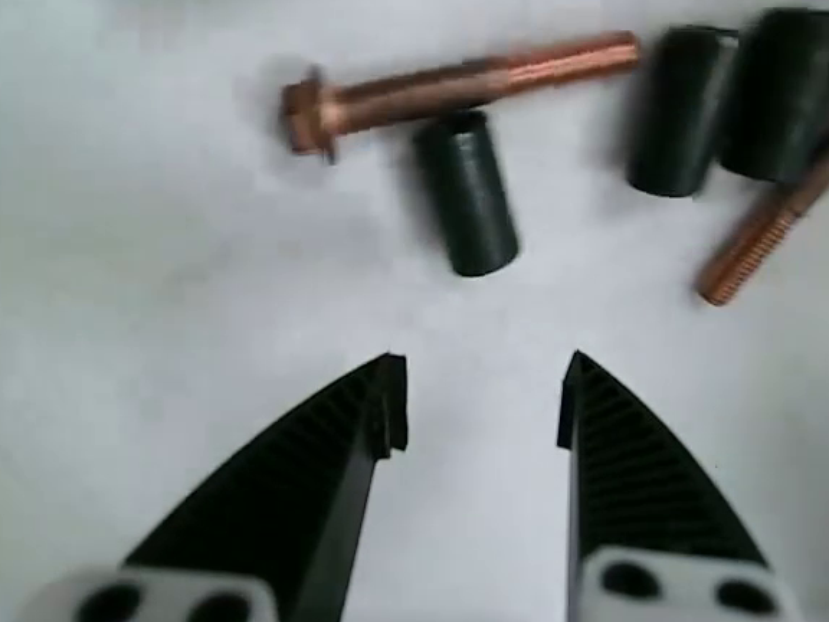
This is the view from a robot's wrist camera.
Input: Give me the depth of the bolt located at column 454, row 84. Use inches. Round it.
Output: Roughly 5 inches.
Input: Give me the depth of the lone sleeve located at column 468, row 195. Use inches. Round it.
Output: Roughly 6 inches.
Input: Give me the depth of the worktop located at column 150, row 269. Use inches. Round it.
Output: Roughly 7 inches.
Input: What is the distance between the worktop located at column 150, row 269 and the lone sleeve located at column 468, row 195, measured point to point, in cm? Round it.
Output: Straight line: 9 centimetres.
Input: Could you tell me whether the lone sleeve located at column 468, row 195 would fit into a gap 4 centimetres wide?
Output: Yep.
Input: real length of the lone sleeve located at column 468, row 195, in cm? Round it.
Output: Best guess, 4 centimetres.
